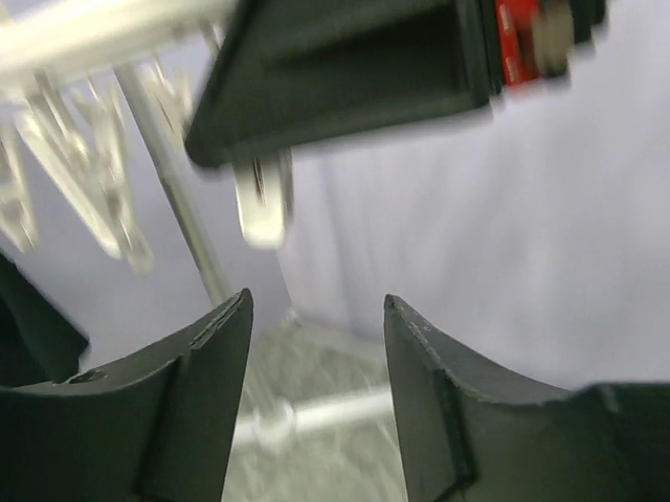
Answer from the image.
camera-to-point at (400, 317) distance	11.8 centimetres
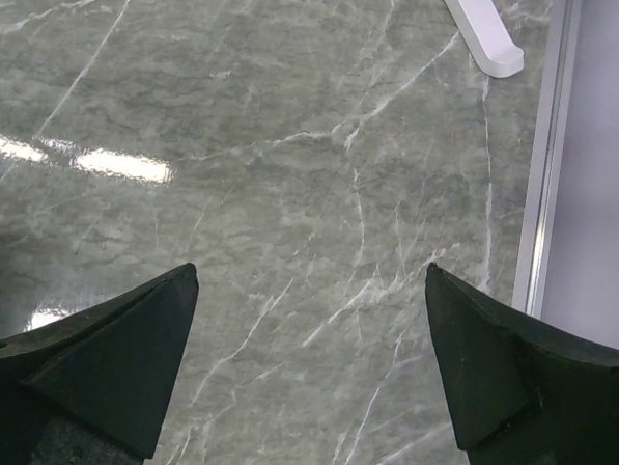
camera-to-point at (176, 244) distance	33.9 centimetres
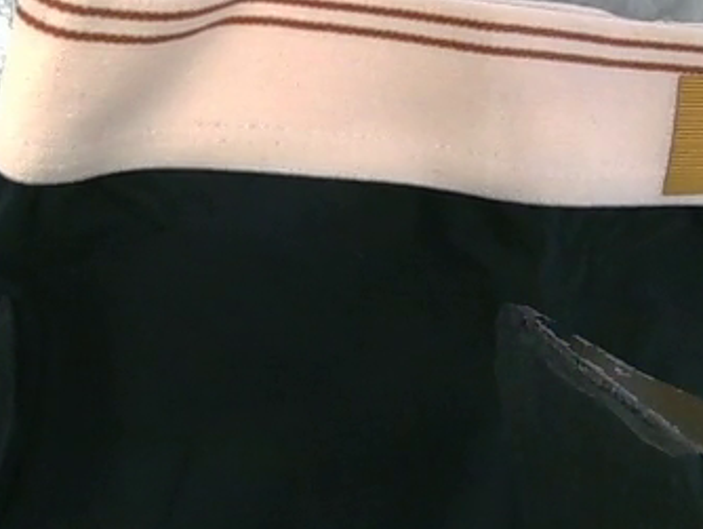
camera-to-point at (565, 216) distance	16.6 centimetres
